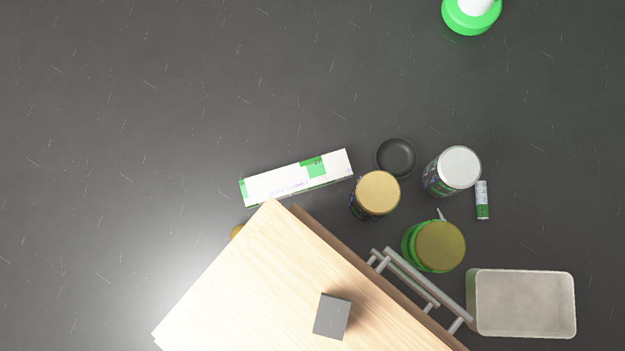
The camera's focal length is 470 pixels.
Please give distance of the can at column 452, row 172 from the jar at column 433, row 246. [mm] A rough figure will do. Number only. -> 114
Depth to the jar at column 433, row 246, please. [mm] A rough figure will do. Number only. -> 693
I'm wondering how far the spot at column 432, row 193 is from the box at column 296, row 178. [mm] A rough figure will do. Number only. -> 233
What's the camera's distance to the can at column 452, row 172 (mm)? A rough figure will do. Number only. -> 704
Work out how far the block at column 331, row 316 is from the camera's viewpoint. [mm] A rough figure will do. Number only. -> 442
Checking: how far is the block at column 331, row 316 from the spot at column 169, row 120 (mm)? A rough figure will do. Number only. -> 548
Camera distance of the box at column 296, row 178 (mm)? A rough figure will do. Number only. -> 794
